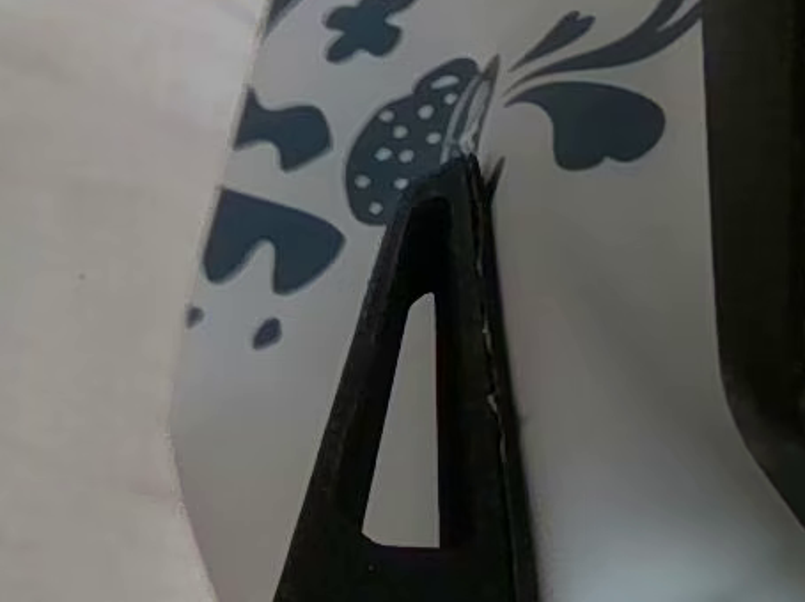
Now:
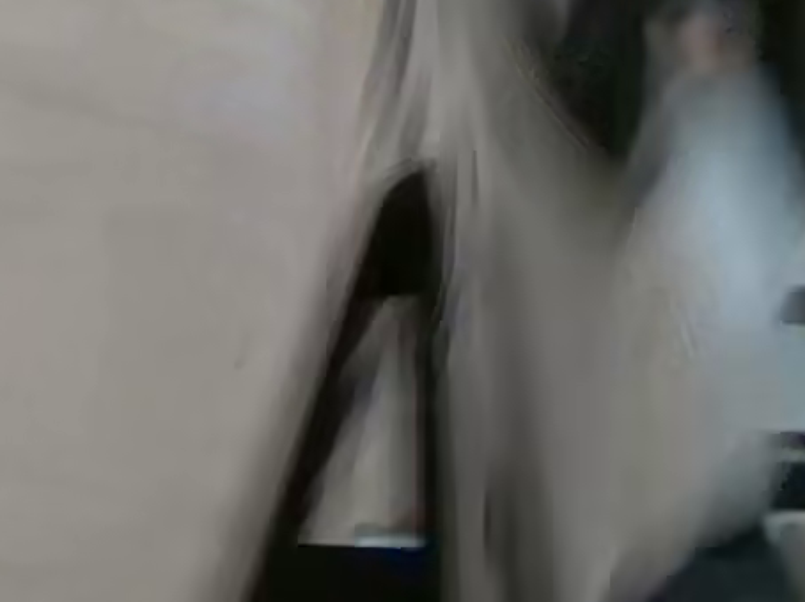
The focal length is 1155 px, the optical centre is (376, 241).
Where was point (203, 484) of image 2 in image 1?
[145, 460]
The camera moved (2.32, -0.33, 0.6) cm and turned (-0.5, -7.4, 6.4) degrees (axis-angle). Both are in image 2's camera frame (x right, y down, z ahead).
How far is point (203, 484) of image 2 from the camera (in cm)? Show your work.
In image 1: (145, 460)
Lens distortion: small
Without the rotation = (145, 460) rotated by (0.5, 7.4, -6.4) degrees = (322, 462)
Disparity in x = 322 − 203 = 119 px
Pixels from centre = 322 − 376 = -54 px
Depth = (focal length × move right − pixels from centre × move ahead) / disparity = (1155 × 2.32 − (-54) × 0.6) / 119 = (2679.6 − (-32.4)) / 119 = 2712 / 119 = 22.8 cm
